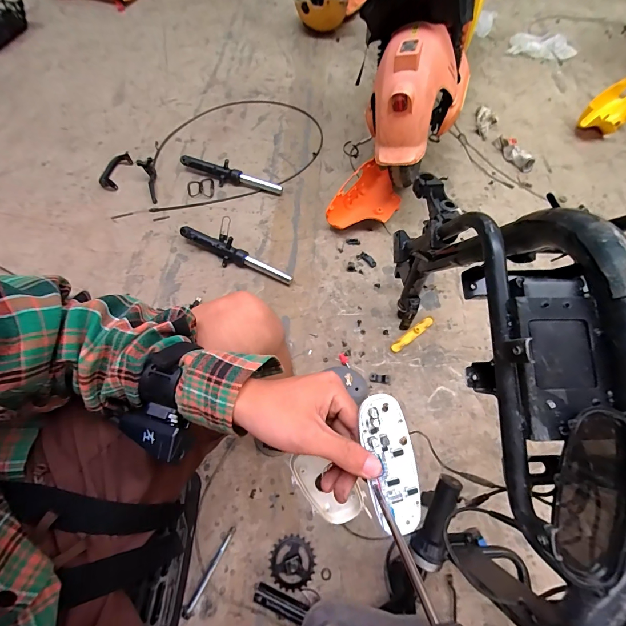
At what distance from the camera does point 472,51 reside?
4.790 feet

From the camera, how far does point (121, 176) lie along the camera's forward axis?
98.1 cm

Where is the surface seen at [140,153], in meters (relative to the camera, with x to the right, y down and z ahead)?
(-0.557, -0.512, 1.029)

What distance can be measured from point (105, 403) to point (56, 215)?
905mm

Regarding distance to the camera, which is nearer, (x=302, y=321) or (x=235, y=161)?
(x=302, y=321)

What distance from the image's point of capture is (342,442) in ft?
0.820

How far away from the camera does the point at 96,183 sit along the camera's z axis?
984 mm

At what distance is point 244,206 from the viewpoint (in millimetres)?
984

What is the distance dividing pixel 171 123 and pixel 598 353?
128.2 cm

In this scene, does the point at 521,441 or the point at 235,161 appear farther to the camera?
the point at 235,161

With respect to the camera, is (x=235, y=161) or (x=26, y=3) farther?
(x=26, y=3)

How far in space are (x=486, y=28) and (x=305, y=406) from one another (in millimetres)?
2109

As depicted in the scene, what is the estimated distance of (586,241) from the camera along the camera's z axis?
30.5 centimetres

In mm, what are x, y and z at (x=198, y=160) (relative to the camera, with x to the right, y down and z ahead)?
(-355, -470, 987)

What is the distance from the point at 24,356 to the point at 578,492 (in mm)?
491

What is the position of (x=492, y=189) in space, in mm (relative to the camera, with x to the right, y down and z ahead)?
(606, -419, 1112)

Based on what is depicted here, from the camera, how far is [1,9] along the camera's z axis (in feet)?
4.000

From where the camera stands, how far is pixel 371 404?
0.263 metres

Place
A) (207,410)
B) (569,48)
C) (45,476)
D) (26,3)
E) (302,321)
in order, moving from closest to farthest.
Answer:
(207,410), (45,476), (302,321), (26,3), (569,48)

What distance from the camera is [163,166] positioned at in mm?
1007

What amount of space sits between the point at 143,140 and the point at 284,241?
563 millimetres

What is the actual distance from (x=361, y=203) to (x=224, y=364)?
0.903m

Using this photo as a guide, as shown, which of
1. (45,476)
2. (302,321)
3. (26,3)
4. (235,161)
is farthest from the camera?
(26,3)
